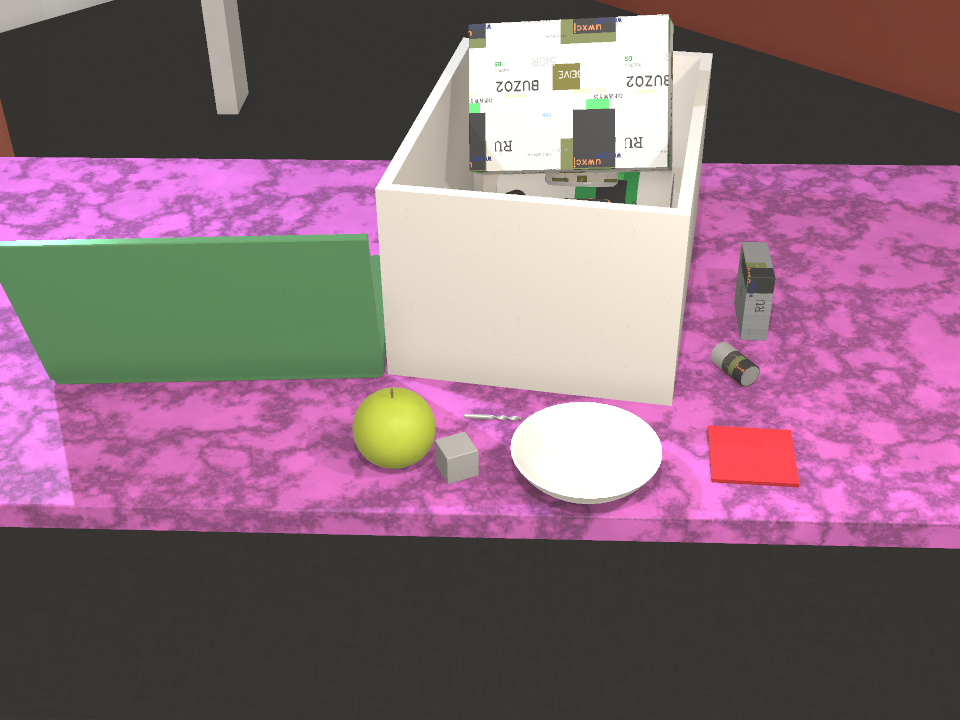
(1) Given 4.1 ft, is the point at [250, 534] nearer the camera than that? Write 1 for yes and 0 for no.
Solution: 0
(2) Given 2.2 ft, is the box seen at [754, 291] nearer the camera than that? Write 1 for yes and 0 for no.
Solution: 0
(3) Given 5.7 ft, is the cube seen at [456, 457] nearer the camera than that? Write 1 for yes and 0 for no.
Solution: 1
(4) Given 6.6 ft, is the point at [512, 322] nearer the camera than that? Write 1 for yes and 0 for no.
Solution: 1
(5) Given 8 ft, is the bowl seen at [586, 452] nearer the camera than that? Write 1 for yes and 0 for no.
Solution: 1
